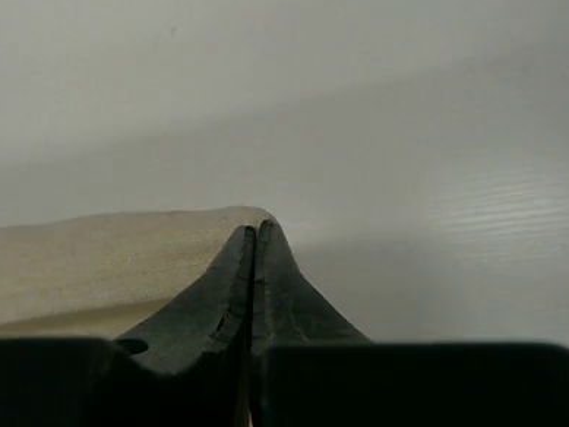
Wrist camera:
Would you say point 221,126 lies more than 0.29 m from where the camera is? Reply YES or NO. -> YES.
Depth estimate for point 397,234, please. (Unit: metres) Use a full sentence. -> From where the picture was taken, point 397,234 is about 0.403 m away.
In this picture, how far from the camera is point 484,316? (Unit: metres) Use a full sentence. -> Point 484,316 appears at a camera distance of 0.384 m.
